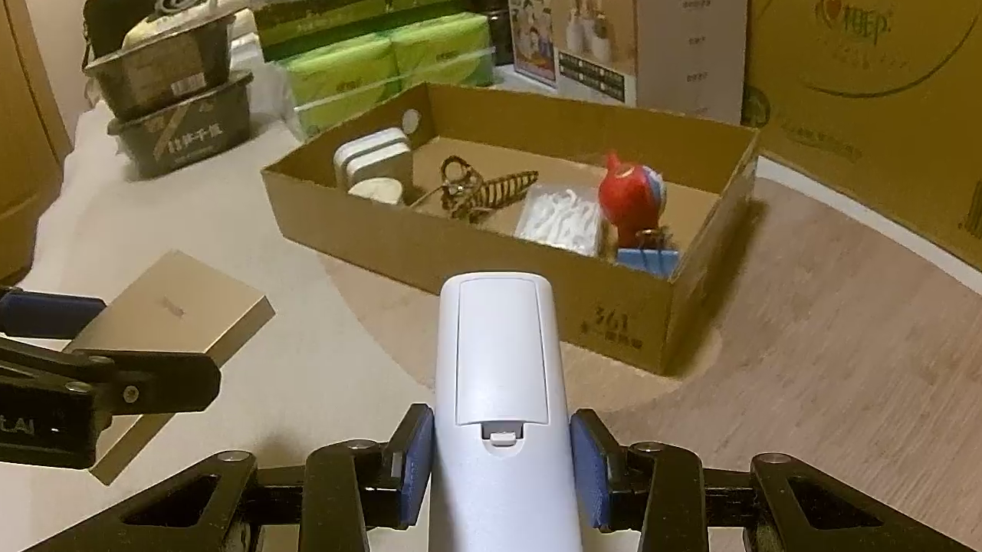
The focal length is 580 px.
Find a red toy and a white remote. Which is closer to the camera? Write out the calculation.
Red toy: at (628, 194), depth ≈ 34.5 cm
White remote: at (505, 519), depth ≈ 11.8 cm
Compare the depths: 11.8 < 34.5
Closer to the camera: white remote
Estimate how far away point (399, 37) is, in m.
0.63
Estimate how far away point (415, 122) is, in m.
0.56
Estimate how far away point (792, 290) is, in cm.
34.5
